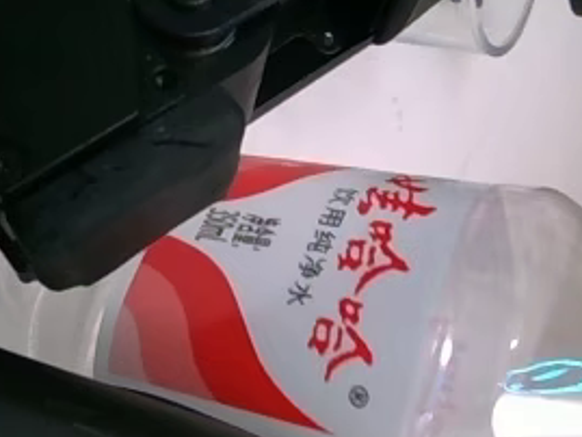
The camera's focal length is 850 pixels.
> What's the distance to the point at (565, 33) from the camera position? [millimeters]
612
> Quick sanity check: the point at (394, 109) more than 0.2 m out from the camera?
Yes
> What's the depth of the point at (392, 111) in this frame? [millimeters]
361
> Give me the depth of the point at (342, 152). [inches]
12.8
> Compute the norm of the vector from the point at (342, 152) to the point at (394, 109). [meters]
0.049
